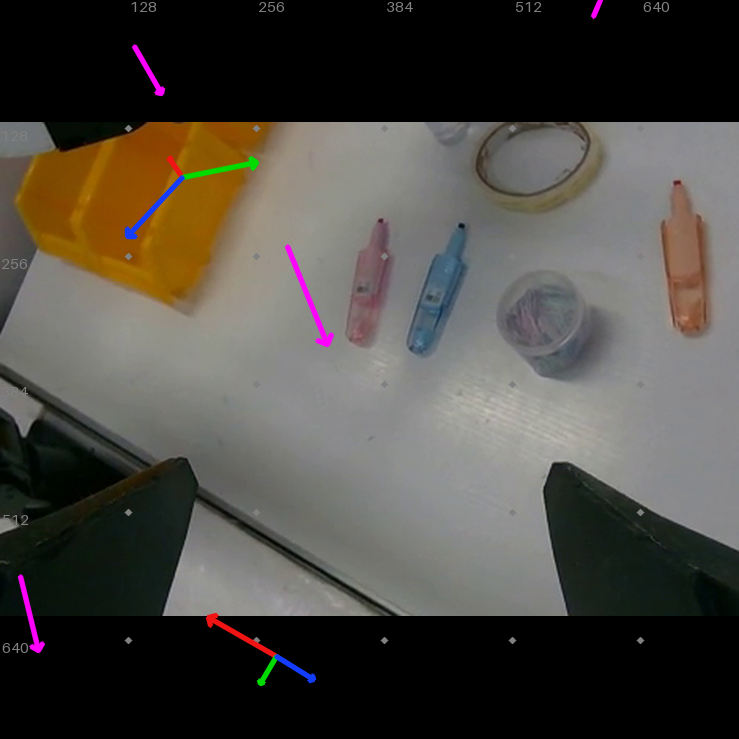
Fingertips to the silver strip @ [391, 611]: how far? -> approx. 359 mm
